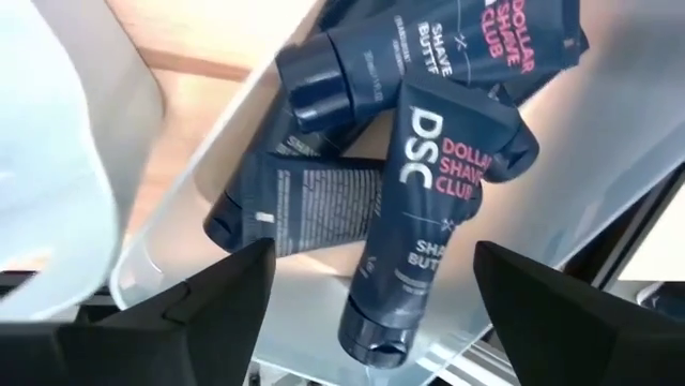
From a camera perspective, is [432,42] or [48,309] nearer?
[48,309]

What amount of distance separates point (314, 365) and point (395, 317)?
0.040 metres

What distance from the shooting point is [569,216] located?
0.138 metres

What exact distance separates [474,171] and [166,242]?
14.0cm

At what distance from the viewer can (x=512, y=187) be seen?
18.2cm

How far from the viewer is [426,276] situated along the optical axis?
11.5cm

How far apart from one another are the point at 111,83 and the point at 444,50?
3.73 inches

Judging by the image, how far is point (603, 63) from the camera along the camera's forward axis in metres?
0.154

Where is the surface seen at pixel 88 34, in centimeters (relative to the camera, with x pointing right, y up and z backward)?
(-6.8, 4.2, -9.1)

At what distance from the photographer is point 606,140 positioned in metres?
0.143

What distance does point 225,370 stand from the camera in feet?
0.242

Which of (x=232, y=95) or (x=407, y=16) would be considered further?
(x=232, y=95)

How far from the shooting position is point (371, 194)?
0.138m

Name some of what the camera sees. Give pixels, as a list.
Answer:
- pale tray (161, 267)

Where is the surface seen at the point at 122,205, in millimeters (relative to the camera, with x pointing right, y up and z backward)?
(-46, -2, -73)

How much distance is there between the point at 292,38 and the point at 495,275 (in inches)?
4.32

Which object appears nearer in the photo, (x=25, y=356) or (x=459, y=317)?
(x=25, y=356)

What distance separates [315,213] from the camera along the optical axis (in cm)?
13.3
